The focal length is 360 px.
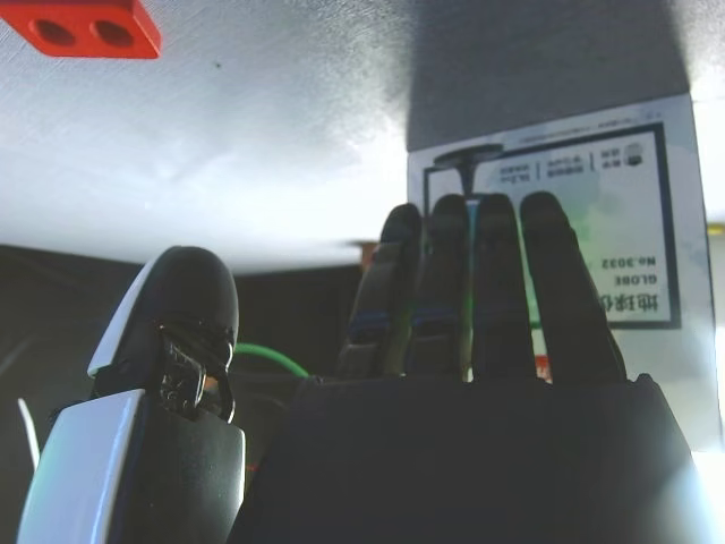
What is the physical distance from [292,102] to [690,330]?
0.205 metres

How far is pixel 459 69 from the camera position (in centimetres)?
14.5

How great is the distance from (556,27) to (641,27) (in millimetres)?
31

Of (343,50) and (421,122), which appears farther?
(421,122)

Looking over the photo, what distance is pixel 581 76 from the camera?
150mm

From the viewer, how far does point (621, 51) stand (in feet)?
0.443

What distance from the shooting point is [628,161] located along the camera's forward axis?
166 mm

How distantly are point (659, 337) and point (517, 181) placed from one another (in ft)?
0.324

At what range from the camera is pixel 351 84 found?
15.3 centimetres

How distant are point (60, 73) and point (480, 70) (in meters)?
0.172

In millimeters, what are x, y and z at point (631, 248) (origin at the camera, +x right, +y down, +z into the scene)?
(114, -12, 162)

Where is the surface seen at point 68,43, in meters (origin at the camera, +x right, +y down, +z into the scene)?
(-0.107, -0.078, 0.113)

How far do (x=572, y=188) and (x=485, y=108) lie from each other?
5.9 cm

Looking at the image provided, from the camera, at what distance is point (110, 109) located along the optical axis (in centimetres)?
16.3

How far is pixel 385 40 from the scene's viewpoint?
0.129m

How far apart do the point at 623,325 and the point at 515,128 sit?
0.375ft

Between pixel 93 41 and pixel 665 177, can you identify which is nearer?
pixel 93 41

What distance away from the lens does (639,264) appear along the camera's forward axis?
16.0 centimetres

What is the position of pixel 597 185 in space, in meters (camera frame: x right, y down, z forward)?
(0.104, -0.044, 0.171)

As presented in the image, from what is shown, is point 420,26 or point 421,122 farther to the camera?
point 421,122

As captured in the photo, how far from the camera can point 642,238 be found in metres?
0.161
